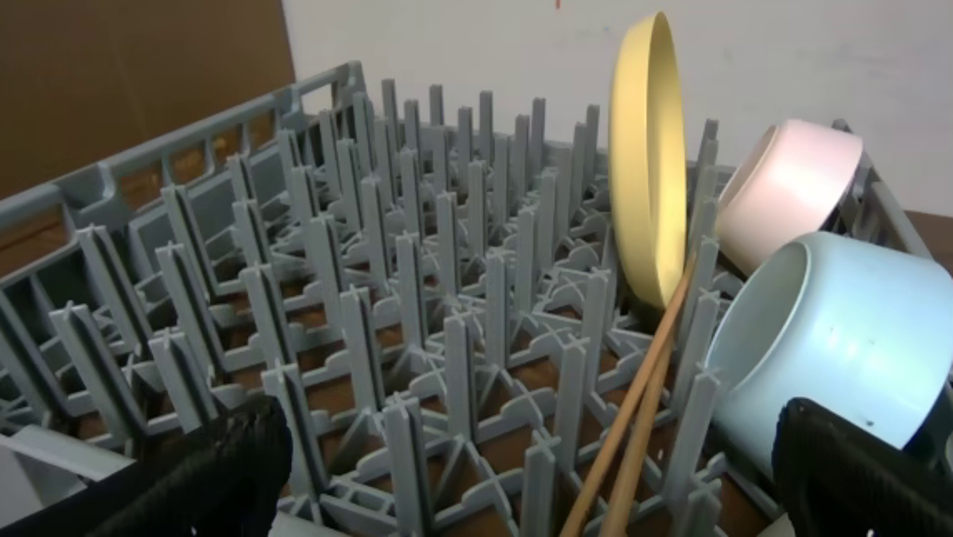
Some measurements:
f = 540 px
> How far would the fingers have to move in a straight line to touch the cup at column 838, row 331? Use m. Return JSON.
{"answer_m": 0.150}
